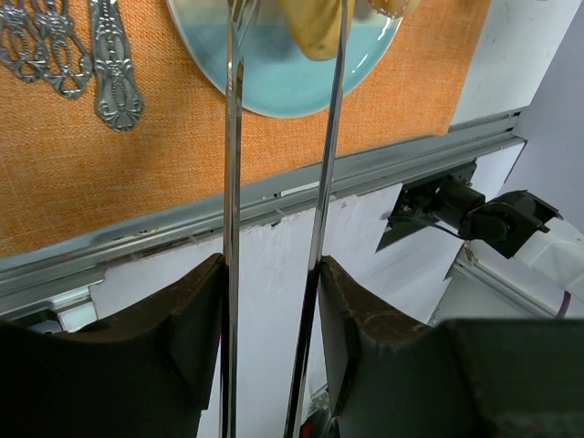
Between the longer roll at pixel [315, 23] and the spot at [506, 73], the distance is 0.436 m.
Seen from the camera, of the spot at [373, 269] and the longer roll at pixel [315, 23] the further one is the spot at [373, 269].
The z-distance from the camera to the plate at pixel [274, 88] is 0.255 m.
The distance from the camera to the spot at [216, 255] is 0.142 m.
